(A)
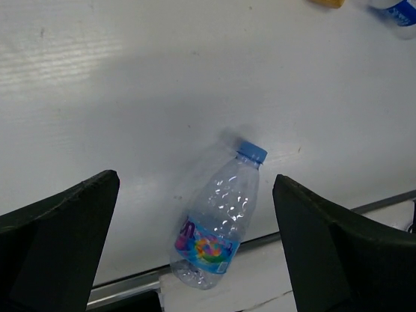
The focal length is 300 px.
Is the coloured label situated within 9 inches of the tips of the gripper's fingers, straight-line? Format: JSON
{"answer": true}

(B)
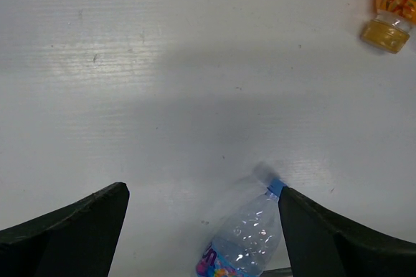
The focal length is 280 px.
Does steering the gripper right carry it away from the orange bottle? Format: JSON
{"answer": false}

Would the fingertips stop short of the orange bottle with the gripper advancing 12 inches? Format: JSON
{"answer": false}

